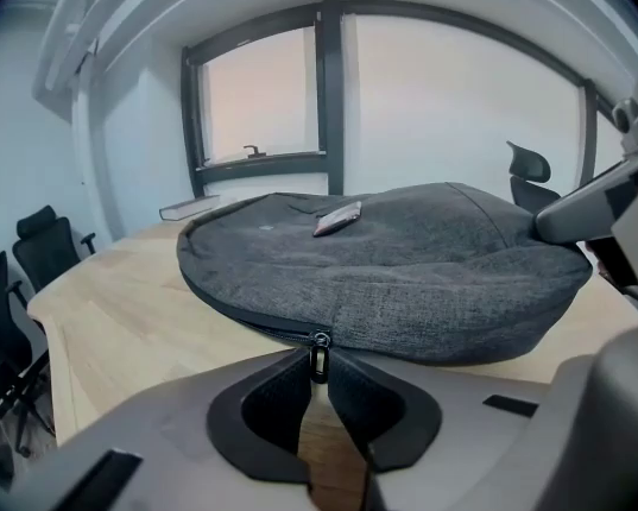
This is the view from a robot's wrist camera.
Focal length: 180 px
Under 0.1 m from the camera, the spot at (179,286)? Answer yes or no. no
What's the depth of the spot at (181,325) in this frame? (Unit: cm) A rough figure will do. 14 cm
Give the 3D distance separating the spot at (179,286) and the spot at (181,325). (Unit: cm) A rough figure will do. 8 cm
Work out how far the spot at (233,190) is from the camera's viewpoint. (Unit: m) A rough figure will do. 0.99 m
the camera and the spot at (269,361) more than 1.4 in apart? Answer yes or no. yes
